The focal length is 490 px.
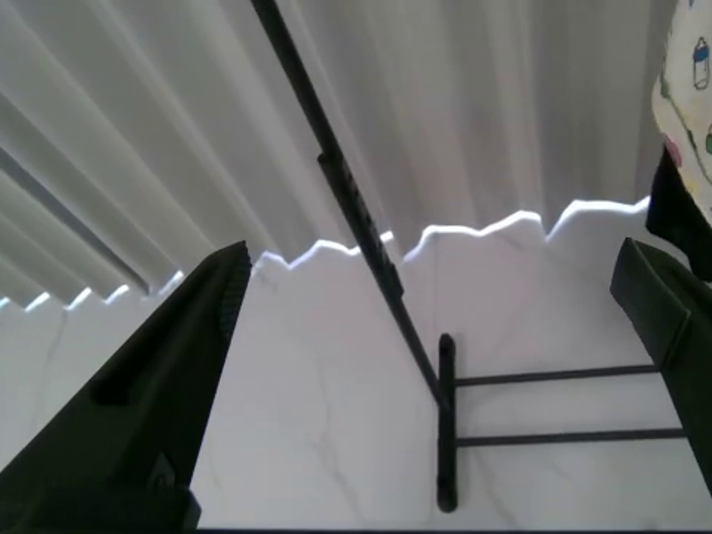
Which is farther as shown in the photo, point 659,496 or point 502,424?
point 502,424

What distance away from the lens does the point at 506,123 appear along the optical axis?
1221mm

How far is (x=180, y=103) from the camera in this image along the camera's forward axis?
1226 millimetres

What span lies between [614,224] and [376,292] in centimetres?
68.9

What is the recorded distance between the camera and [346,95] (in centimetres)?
116.6

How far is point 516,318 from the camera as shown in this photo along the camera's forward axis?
3.917ft

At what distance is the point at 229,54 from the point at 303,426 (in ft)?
2.94

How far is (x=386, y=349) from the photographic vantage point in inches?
49.48

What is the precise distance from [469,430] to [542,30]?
889 millimetres

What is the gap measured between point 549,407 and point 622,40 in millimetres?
827

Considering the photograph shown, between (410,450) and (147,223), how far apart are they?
3.367 feet

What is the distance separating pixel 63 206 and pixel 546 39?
1374 millimetres

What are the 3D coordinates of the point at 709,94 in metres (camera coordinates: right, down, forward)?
(0.302, -0.148, 0.385)

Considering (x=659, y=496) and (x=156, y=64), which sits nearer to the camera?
(x=659, y=496)

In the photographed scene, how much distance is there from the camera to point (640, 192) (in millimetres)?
1278

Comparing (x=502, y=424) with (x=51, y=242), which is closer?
(x=502, y=424)

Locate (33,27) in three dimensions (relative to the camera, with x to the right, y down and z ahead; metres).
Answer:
(-0.676, -0.505, 1.064)

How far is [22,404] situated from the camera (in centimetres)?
155.2

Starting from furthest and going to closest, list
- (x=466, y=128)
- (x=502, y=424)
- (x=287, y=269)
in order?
(x=287, y=269)
(x=466, y=128)
(x=502, y=424)

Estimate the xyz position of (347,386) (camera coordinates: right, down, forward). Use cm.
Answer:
(-1.8, 30.4, 122.7)

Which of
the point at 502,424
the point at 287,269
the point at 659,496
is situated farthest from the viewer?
the point at 287,269

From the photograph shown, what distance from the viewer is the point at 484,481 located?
3.210 ft

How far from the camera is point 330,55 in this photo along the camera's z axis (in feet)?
3.56
